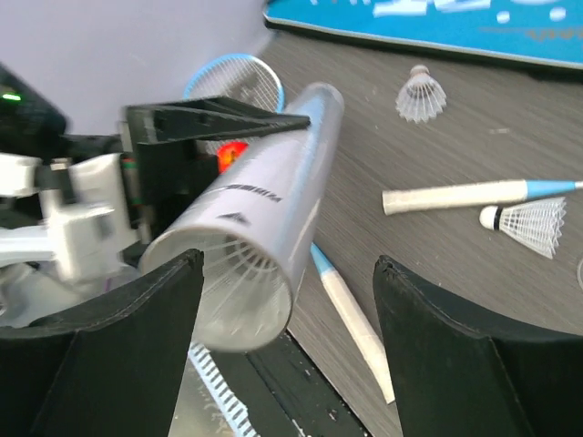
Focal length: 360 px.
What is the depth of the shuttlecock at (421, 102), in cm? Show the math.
True span ≈ 6.0 cm
Edge pixels: (407, 83), (433, 118)
Span in pixels = √((433 - 407)² + (118 - 83)²) = 44 px
Depth = focal length × true span / span in pixels = 360 × 6.0 / 44 = 49.1 cm
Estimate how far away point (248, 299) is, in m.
0.170
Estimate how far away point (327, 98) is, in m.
0.371
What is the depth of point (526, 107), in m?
0.449
